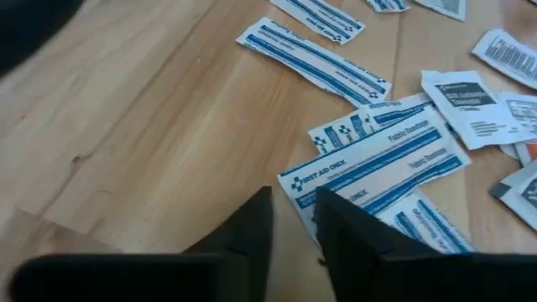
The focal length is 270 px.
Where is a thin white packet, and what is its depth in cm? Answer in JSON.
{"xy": [375, 166], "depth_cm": 12.4}
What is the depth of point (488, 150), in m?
0.149
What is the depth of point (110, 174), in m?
0.105
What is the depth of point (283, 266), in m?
0.101
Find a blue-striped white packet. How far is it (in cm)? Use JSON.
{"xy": [344, 79], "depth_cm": 15.5}
